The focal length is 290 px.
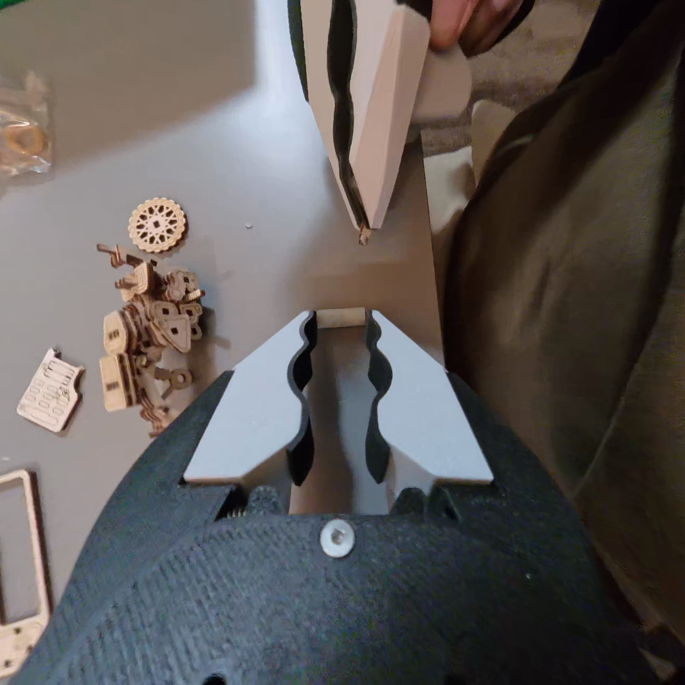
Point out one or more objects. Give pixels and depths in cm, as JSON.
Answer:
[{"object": "wooden wheel", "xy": [157, 225], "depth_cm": 16.8}, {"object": "part-built wooden model", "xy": [148, 333], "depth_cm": 13.0}, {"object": "small pale block", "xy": [340, 319], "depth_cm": 15.4}, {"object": "brown-clothed person", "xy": [574, 333], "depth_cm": 12.5}, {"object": "plastic bag", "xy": [22, 141], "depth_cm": 17.6}, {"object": "grey table", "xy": [259, 185], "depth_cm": 17.0}]

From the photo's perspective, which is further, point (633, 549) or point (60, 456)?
point (60, 456)

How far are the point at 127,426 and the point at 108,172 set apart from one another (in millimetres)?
152

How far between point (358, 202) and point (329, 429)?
0.359ft

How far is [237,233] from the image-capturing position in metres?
0.167

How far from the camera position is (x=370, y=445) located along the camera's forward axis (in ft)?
0.421

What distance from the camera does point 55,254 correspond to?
0.169 meters

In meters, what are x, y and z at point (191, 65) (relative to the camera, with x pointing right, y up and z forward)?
(-0.096, 0.176, 0.183)

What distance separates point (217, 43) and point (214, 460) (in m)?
0.253

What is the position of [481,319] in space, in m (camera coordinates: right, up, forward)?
(0.074, 0.012, 0.153)

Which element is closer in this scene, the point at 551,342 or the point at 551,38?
the point at 551,342

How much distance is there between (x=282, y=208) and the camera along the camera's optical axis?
0.549 feet

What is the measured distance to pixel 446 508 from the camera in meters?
0.062

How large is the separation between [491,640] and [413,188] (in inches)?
7.15

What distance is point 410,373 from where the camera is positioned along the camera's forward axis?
94 millimetres

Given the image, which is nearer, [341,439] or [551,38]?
[341,439]

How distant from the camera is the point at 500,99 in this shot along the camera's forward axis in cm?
98.2

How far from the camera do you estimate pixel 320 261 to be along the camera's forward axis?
162 millimetres
